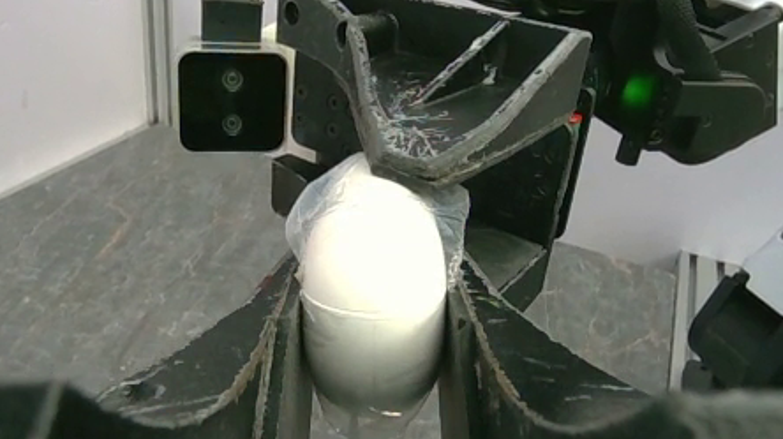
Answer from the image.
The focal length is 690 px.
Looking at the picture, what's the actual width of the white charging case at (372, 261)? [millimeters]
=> That'd be about 26 mm.
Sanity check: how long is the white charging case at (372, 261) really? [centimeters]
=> That's around 4.1 cm.
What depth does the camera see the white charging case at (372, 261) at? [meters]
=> The white charging case at (372, 261) sits about 0.115 m away.
